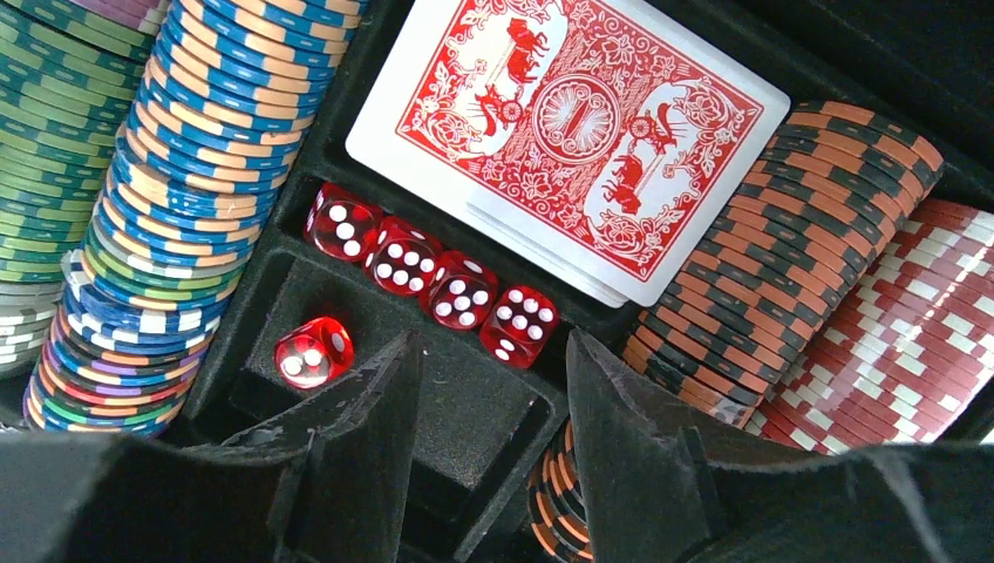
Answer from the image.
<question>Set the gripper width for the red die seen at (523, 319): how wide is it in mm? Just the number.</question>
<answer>17</answer>
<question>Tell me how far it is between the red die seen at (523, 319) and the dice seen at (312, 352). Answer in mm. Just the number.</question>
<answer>65</answer>
